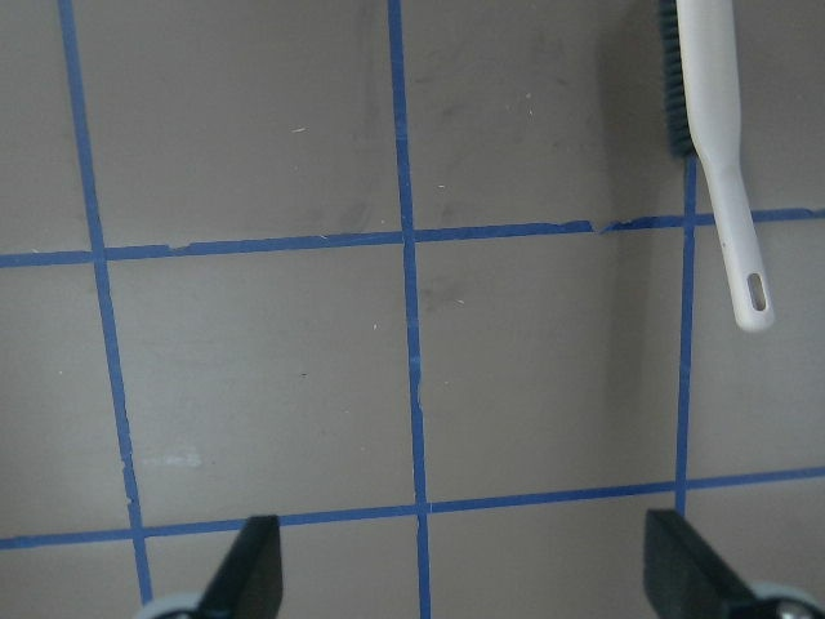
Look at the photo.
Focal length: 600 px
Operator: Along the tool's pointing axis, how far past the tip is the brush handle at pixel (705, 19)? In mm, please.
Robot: Along the tool axis, the brush handle at pixel (705, 19) sits beyond the tool tip by 290 millimetres.
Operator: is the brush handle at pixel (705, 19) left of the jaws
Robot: Nope.
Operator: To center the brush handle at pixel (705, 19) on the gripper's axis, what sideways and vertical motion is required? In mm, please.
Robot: In the gripper's own frame, pointing the fingers straight at the brush handle at pixel (705, 19) calls for a shift of 191 millimetres to the right and 236 millimetres up.
